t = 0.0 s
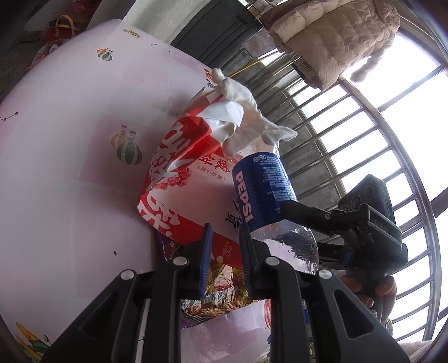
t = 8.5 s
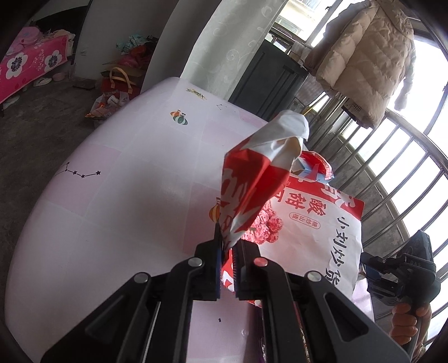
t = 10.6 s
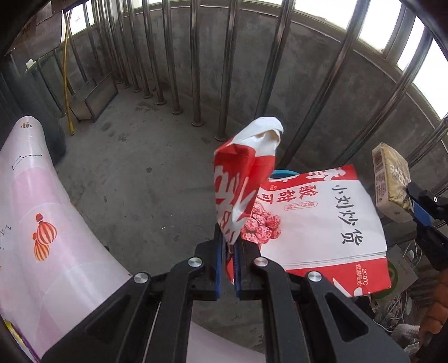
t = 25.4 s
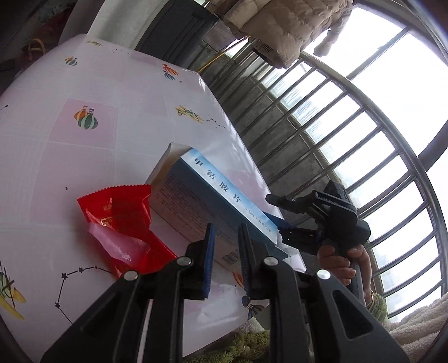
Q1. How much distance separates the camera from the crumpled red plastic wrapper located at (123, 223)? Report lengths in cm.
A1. 13.1 cm

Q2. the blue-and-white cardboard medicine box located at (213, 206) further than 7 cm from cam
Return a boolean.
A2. True

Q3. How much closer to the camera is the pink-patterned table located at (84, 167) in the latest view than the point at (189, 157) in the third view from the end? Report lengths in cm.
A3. 11.1 cm

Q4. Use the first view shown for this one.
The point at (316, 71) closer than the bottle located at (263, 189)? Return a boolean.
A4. False

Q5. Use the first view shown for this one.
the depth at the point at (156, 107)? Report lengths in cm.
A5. 22.9 cm

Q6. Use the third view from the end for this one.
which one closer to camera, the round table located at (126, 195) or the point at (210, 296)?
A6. The point at (210, 296)

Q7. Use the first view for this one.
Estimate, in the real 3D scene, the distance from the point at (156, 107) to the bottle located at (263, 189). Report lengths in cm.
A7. 20.0 cm

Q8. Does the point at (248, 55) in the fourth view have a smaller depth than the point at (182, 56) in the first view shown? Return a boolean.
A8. False

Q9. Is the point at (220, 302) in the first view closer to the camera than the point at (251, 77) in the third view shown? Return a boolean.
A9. True

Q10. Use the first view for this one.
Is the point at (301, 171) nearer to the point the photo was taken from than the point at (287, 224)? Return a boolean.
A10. False

